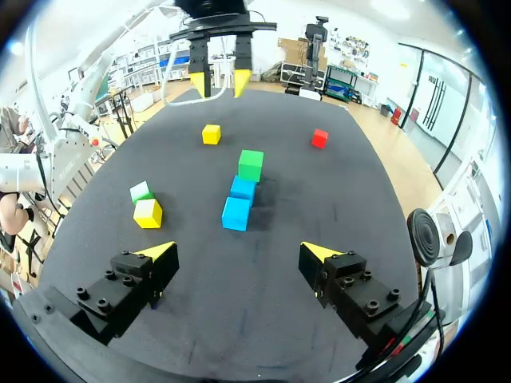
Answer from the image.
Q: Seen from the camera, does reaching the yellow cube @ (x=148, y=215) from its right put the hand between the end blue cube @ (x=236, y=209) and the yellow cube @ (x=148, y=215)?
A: yes
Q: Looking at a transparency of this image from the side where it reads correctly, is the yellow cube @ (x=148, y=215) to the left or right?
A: left
